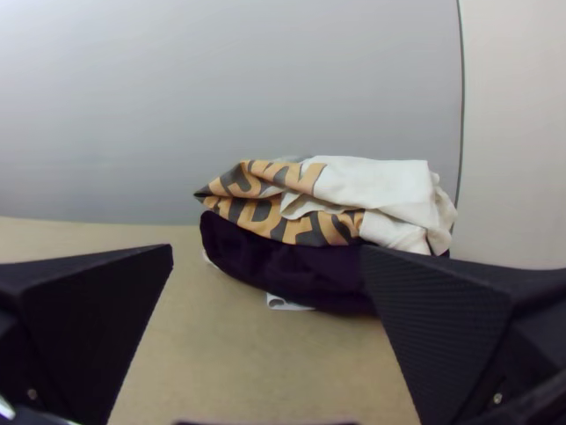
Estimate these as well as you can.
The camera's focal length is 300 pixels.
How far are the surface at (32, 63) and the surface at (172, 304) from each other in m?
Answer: around 0.737m
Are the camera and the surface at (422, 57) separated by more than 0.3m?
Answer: yep
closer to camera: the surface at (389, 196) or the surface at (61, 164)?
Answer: the surface at (389, 196)
